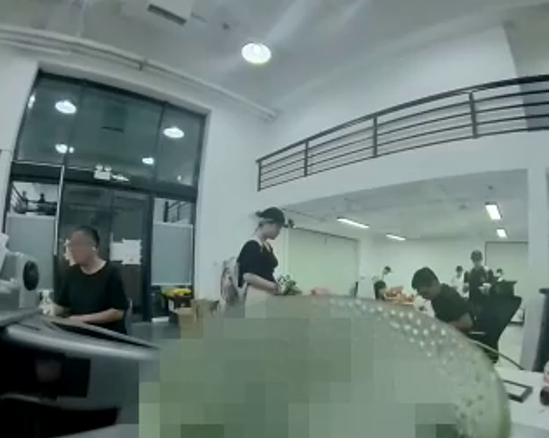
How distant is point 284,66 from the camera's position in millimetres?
5409

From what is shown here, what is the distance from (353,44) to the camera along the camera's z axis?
4.491 metres

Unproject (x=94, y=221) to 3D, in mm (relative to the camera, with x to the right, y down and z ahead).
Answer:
(-3413, -94, 4739)

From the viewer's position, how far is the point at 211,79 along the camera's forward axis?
233.01 inches

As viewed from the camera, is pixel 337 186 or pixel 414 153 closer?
pixel 414 153

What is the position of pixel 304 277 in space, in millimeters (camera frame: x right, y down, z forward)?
(837, 1615, 7232)

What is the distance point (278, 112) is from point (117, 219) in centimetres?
436.7

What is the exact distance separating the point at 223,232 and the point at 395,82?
452.9cm

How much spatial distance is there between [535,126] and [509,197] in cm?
128.2

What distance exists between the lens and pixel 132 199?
526.1 cm

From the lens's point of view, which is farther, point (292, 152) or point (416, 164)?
point (292, 152)

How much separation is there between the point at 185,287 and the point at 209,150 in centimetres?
309.5

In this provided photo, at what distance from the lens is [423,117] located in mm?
3530

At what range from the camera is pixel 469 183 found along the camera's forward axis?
3011mm

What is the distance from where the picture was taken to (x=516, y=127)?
8.016 feet

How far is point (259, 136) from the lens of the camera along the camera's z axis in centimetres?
689.6

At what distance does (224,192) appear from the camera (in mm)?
6244

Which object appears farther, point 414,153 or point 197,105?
point 197,105

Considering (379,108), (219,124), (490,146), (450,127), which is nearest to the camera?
(490,146)

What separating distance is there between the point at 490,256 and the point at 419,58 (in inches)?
203.26

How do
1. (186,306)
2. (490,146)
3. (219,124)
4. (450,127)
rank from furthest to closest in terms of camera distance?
1. (219,124)
2. (186,306)
3. (450,127)
4. (490,146)

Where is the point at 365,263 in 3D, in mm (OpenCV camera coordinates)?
(2816, 1308, 7745)

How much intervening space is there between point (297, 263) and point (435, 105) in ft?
16.575
